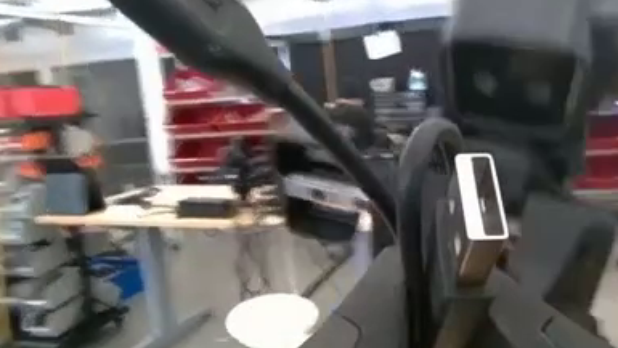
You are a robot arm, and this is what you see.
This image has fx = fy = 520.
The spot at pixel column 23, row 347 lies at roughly 283.0 cm from the camera.
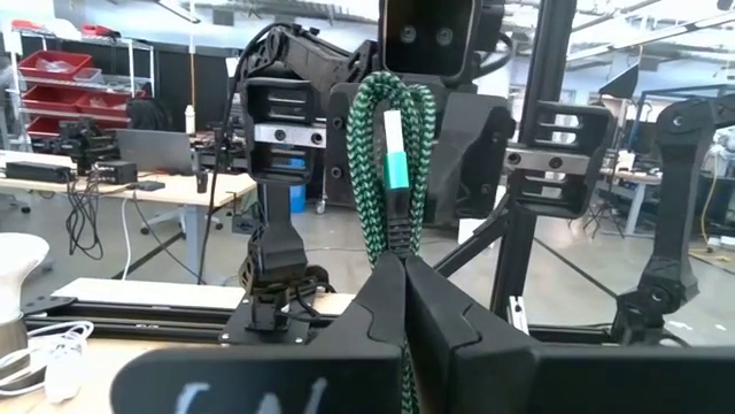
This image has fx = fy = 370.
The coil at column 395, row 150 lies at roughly 10.6 cm from the camera.
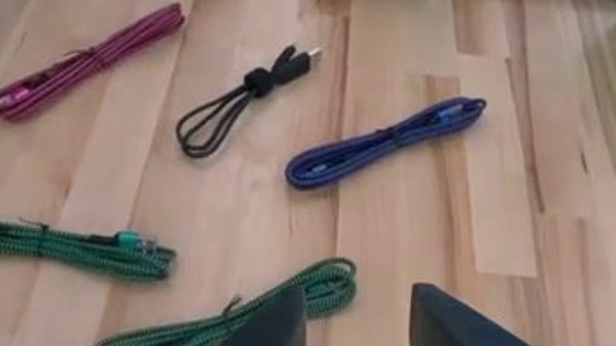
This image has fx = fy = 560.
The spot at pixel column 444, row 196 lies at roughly 39.5 cm from the camera.
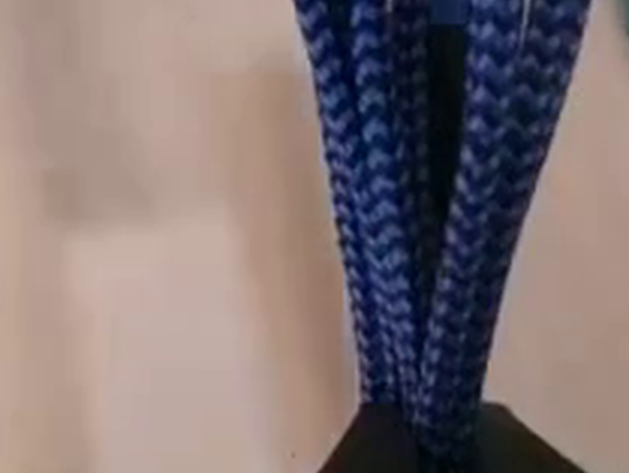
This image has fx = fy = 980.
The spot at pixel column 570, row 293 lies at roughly 18.0 cm from the camera.
